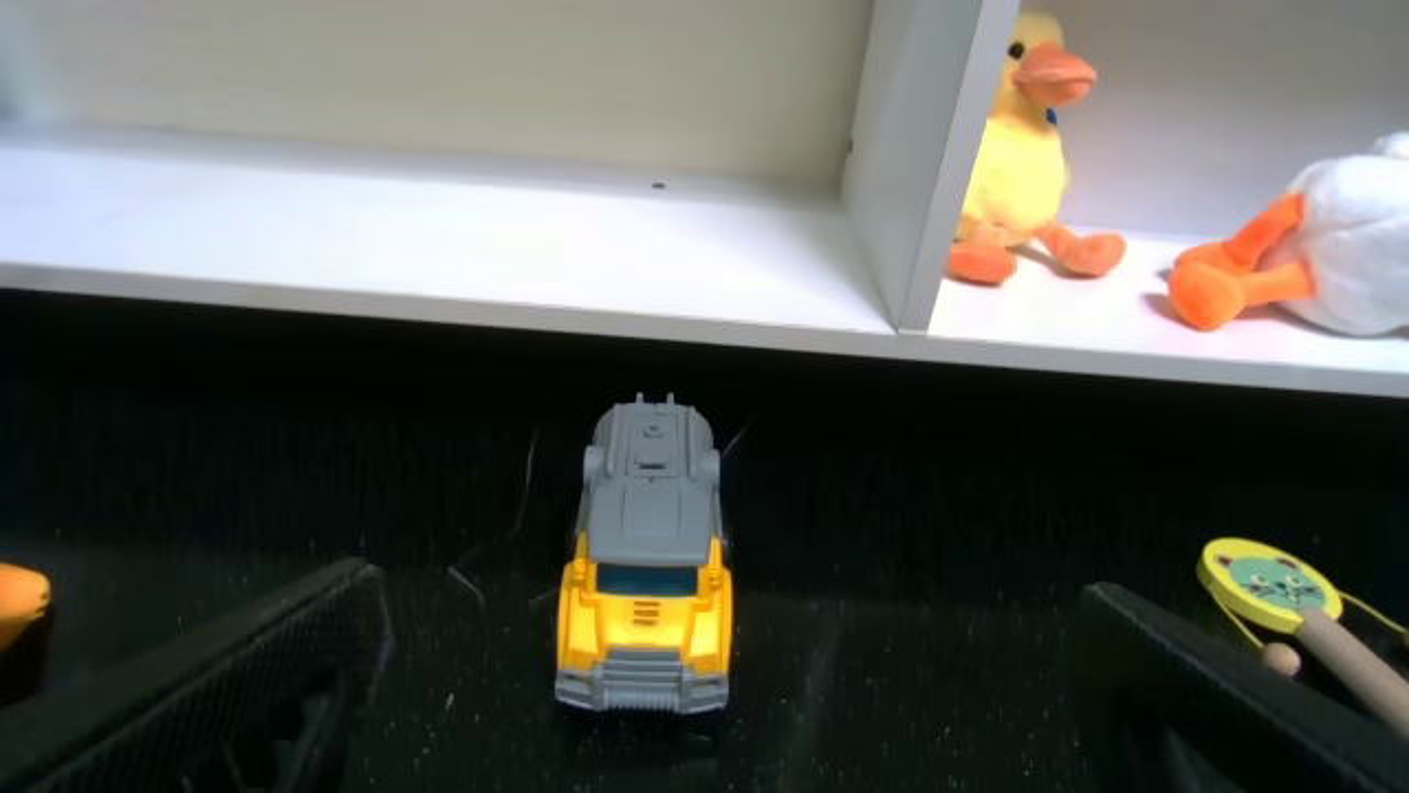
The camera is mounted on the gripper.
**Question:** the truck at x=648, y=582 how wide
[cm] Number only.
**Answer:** 4.7

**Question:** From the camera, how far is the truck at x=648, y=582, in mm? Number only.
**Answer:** 214

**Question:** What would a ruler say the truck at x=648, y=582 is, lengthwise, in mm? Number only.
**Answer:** 106

